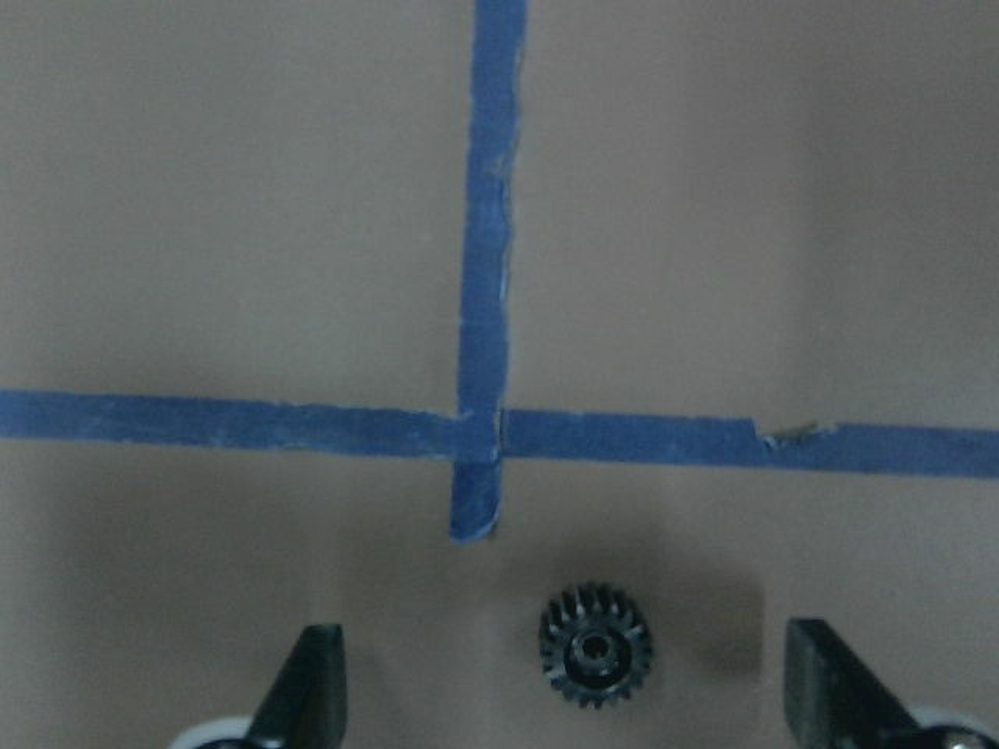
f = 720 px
how far is the tape crossing @ x=481, y=429 away from the gripper tips
Report lengths in m. Format: JSON
=> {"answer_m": 0.052}
How far sideways must you move the gripper to be aligned with the dark toothed bearing gear @ x=597, y=646? Report lengths in m. Format: JSON Use signs: + is right.
=> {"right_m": 0.006}
